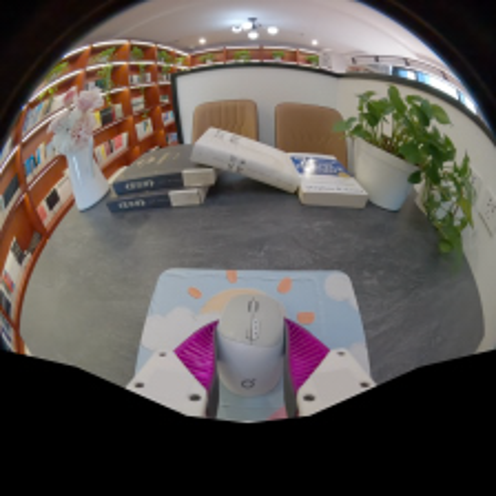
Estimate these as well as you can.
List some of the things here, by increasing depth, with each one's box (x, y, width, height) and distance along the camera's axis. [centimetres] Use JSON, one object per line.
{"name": "light blue mouse pad", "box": [135, 268, 235, 153], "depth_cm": 21.0}
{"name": "white flower vase", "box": [354, 137, 64, 73], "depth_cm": 28.8}
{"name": "thick book", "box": [190, 126, 109, 67], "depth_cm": 34.1}
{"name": "thick book", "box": [106, 188, 102, 25], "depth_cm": 34.2}
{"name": "thick book", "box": [113, 144, 104, 51], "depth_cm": 34.4}
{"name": "thick book", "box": [290, 153, 78, 55], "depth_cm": 35.7}
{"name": "brown chair", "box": [275, 102, 73, 66], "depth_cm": 80.6}
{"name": "brown chair", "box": [193, 100, 66, 44], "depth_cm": 98.1}

